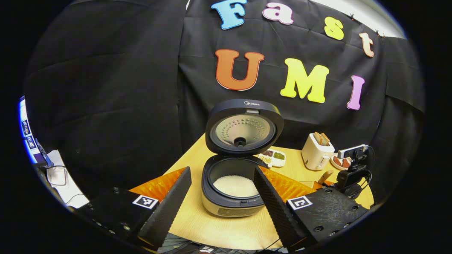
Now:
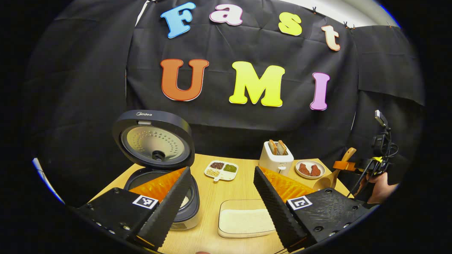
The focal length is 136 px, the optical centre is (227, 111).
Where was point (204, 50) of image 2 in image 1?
[259, 45]
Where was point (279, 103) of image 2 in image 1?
[322, 100]
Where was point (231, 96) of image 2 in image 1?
[282, 89]
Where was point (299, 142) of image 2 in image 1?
[334, 137]
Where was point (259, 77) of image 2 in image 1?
[307, 74]
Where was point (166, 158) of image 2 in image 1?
[245, 144]
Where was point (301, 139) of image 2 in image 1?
[335, 135]
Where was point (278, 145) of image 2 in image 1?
[322, 137]
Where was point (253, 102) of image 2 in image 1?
[301, 96]
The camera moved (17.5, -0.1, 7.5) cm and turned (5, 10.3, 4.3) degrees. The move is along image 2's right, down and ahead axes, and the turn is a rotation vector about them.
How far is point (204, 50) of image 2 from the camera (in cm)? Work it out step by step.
Same point in image 1: (259, 45)
Lens distortion: too large to triangulate
Estimated depth ~ 77.4 cm
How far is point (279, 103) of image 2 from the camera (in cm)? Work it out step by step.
Same point in image 1: (322, 100)
Lens distortion: too large to triangulate
Estimated depth ~ 81.7 cm
